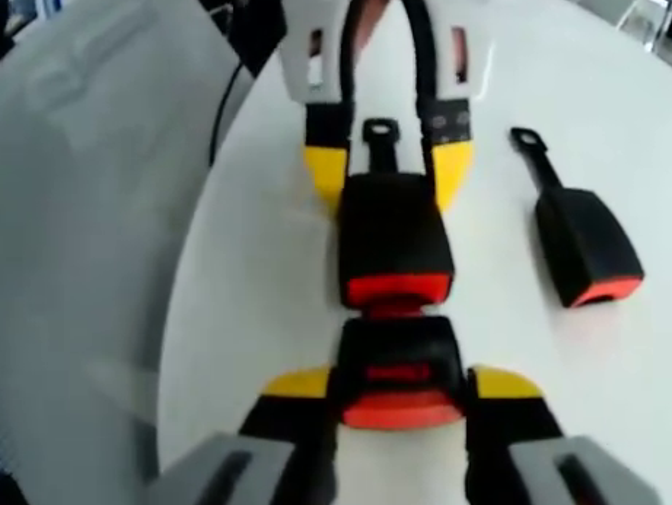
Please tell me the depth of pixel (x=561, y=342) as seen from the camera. approx. 4.8 inches
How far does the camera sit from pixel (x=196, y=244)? approx. 7.1 inches
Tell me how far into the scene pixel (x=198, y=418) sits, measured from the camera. approx. 4.9 inches
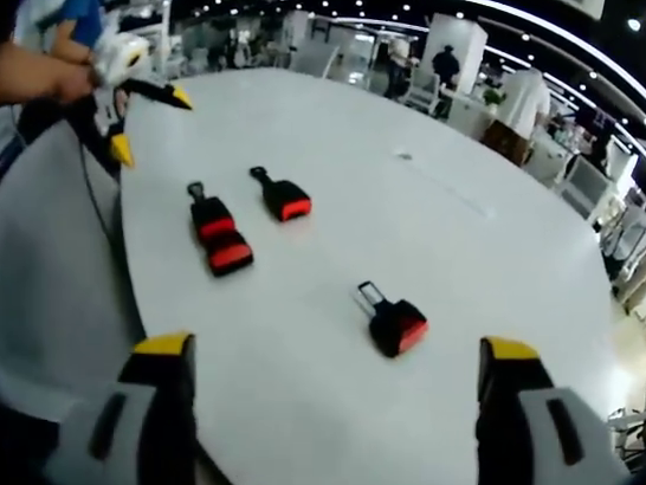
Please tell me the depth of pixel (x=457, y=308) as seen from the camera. approx. 11.3 inches
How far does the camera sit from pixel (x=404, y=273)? approx. 12.5 inches
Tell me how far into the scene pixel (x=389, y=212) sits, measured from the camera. approx. 16.1 inches
